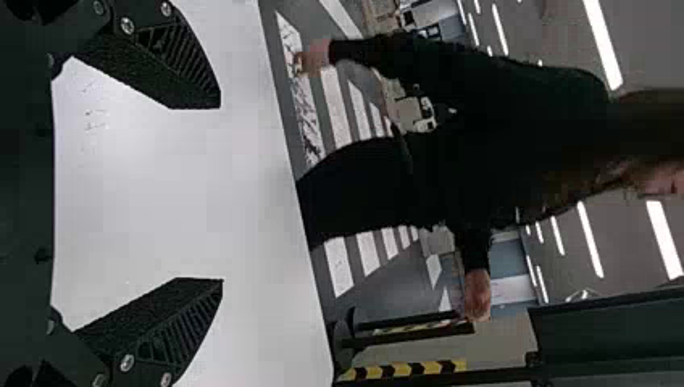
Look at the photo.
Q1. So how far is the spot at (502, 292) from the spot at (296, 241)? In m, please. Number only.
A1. 14.98

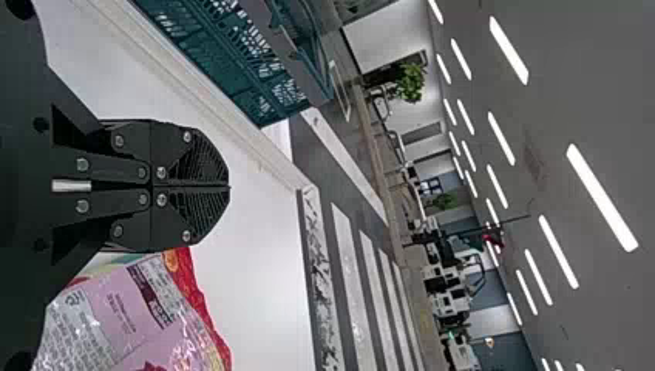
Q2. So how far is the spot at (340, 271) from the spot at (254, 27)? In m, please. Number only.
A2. 2.91

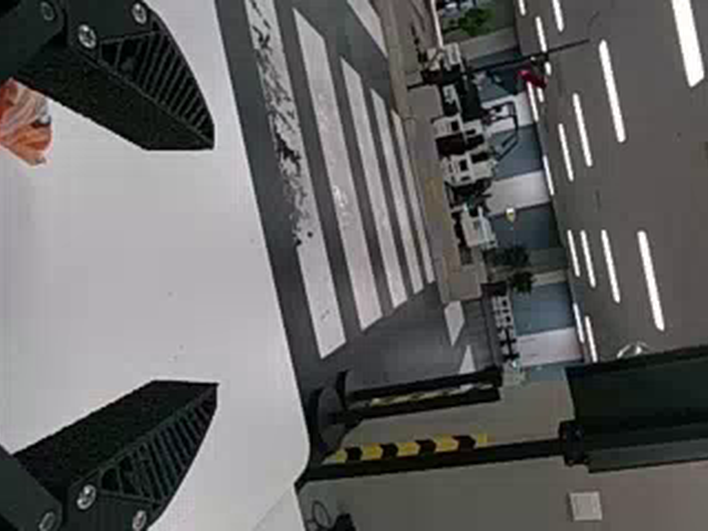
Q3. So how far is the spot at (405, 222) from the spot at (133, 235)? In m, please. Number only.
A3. 4.98

